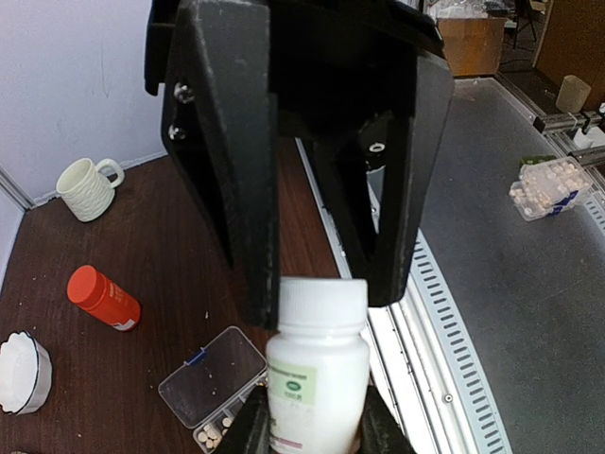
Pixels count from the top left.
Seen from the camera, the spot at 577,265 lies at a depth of 0.367 meters.
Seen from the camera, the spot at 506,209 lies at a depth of 0.435 meters.
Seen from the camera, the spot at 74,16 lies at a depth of 0.359 meters.
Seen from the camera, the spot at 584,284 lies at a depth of 0.349 meters.
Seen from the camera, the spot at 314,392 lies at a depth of 0.070 meters.
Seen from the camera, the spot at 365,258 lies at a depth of 0.102 meters.
